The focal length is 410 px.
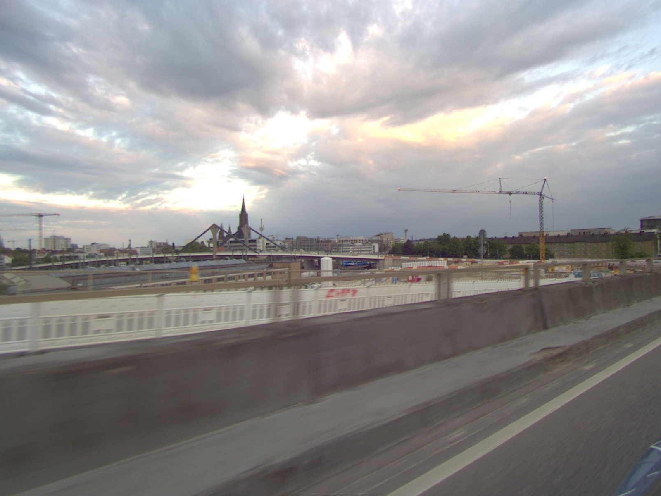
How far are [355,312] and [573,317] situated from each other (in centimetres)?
683

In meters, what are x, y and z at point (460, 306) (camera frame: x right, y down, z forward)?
(5.49, 2.37, 17.35)

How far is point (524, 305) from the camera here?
5988 mm

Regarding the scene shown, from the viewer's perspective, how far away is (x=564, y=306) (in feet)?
22.4

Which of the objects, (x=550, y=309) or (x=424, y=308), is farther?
(x=424, y=308)

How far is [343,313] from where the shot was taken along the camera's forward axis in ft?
41.0

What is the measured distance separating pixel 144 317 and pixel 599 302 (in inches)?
358

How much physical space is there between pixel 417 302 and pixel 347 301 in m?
3.57

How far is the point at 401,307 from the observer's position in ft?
47.0

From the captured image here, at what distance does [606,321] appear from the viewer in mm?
6938

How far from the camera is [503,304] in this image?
5619mm

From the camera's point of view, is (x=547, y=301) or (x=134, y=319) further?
(x=134, y=319)

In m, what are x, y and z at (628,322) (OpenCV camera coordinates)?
(5.03, 1.21, 6.87)

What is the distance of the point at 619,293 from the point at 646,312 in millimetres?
959

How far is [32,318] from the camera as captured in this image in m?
7.40

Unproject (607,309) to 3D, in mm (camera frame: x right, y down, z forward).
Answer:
(5462, 1163, 8026)

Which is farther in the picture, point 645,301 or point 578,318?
point 645,301

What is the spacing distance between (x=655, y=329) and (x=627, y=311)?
0.72m

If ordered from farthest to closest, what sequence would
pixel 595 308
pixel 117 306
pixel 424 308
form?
pixel 424 308, pixel 117 306, pixel 595 308

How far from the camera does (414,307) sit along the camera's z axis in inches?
586

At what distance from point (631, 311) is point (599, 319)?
1433 millimetres

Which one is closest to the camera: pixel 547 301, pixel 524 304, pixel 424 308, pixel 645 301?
pixel 524 304

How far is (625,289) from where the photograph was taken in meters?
8.92
